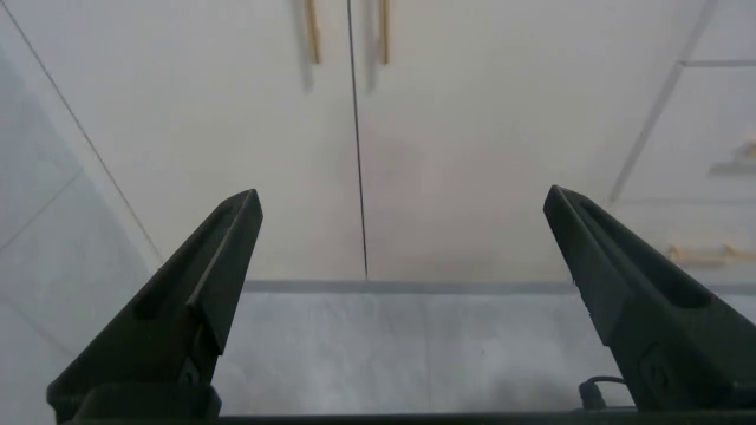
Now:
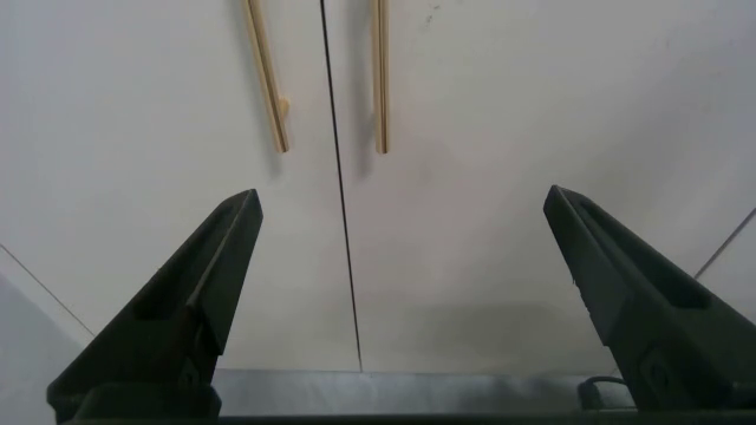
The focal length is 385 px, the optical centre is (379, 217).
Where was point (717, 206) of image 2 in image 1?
[620, 107]
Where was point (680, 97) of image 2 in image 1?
[579, 21]
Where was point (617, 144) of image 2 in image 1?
[544, 56]
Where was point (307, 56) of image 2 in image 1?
out of view
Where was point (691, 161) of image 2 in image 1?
[595, 69]
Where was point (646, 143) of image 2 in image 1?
[563, 55]
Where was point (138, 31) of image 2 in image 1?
out of view
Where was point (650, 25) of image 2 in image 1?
out of view
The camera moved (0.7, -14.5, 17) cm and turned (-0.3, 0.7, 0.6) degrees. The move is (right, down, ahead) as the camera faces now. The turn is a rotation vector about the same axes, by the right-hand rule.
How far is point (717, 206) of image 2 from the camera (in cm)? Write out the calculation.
Same point in image 1: (620, 107)
Lens distortion: small
Corrected for the turn = (620, 107) rotated by (0.3, -0.7, -0.6) degrees = (613, 103)
Shift in x = 613 − 717 = -104 px
Pixels from centre = 613 − 379 = 234 px
Depth = (focal length × move right − pixels from centre × move ahead) / shift = (385 × 0.7 − 234 × 17) / (-104) = (269.5 − 3978) / (-104) = -3708.5 / (-104) = 35.7 cm
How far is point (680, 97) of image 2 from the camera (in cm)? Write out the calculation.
Same point in image 1: (579, 21)
Lens distortion: small
Corrected for the turn = (579, 21) rotated by (0.3, -0.7, -0.6) degrees = (572, 18)
Shift in x = 572 − 680 = -108 px
Pixels from centre = 572 − 379 = 193 px
Depth = (focal length × move right − pixels from centre × move ahead) / shift = (385 × 0.7 − 193 × 17) / (-108) = (269.5 − 3281) / (-108) = -3011.5 / (-108) = 27.9 cm
